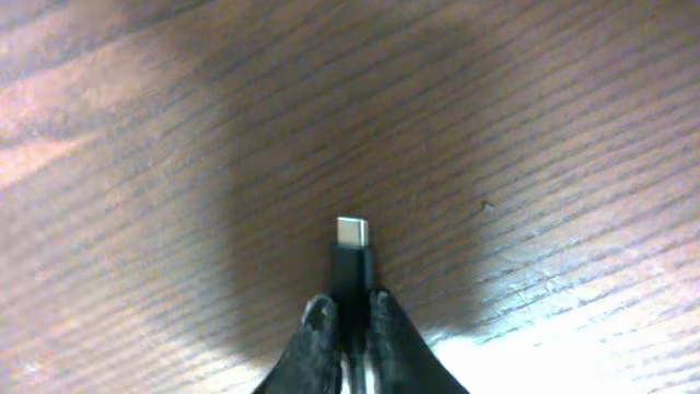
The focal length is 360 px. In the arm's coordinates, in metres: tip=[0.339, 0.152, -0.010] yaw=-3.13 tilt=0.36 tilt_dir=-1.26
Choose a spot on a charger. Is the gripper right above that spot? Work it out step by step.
Charger: at (352, 251)
Spot straight below the gripper: (345, 325)
Offset right in the picture ≈ 0.002 m
Offset up in the picture ≈ 0.020 m
Picture right, in the arm's axes = (cos(yaw), sin(yaw)) = (cos(-3.13), sin(-3.13)) = (-1.000, -0.012)
Picture up, in the arm's axes = (-sin(yaw), cos(yaw)) = (0.012, -1.000)
Move = offset right × picture right + offset up × picture up = 0.002 × (-1.000, -0.012) + 0.020 × (0.012, -1.000) = (-0.002, -0.020) m
Target = tip + move = (0.339, 0.152) + (-0.002, -0.020) = (0.337, 0.132) m
Distance to move = √((-0.002)² + (-0.020)²) = 0.02010 m
Lined up (within 0.02 m)? 0.02010 ≥ 0.02, so no
